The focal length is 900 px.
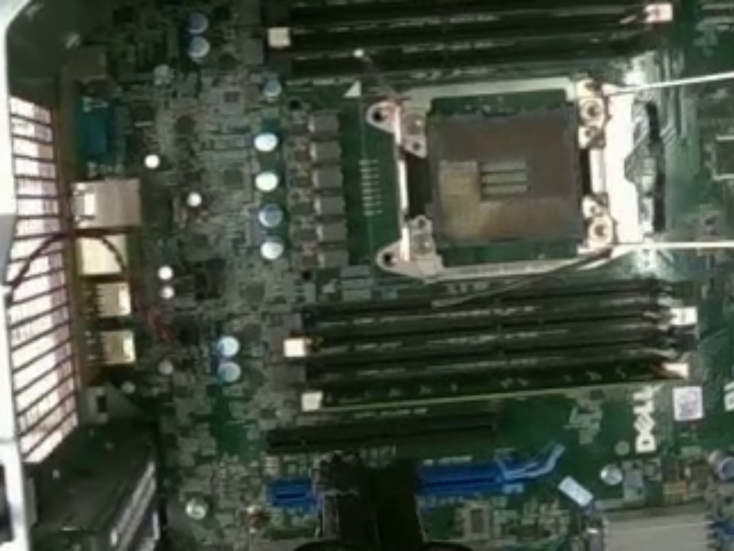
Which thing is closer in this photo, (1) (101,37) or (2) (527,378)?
(1) (101,37)

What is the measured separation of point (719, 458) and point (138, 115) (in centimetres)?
26.4

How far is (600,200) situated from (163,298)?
17.3cm

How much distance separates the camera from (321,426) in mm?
354

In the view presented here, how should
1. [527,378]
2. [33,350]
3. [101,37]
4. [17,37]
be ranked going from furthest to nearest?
[527,378], [101,37], [33,350], [17,37]

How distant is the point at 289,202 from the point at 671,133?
152 mm

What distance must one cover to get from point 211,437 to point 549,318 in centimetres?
14.0

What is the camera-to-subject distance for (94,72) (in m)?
0.317

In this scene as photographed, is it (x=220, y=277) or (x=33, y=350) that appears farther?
(x=220, y=277)

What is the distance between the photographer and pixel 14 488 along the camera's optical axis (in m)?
0.203

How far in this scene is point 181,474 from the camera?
0.355 meters

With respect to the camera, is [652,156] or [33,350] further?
[652,156]

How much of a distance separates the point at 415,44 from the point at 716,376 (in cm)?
17.7

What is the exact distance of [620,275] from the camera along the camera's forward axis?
1.175 feet

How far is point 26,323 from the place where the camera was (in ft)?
0.838

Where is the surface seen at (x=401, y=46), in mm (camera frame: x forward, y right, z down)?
(345, 13, -89)

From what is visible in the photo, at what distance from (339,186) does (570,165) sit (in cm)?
9.0

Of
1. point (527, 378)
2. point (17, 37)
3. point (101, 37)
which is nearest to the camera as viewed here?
point (17, 37)

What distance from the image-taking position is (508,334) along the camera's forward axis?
0.357 m

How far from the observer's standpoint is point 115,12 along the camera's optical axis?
1.107 feet

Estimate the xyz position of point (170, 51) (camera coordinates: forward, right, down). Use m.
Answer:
(0.341, -0.076, -0.087)

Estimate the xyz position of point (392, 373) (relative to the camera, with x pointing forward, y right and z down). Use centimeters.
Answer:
(35.4, 0.9, 3.8)

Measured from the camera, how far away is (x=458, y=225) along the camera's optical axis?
351mm
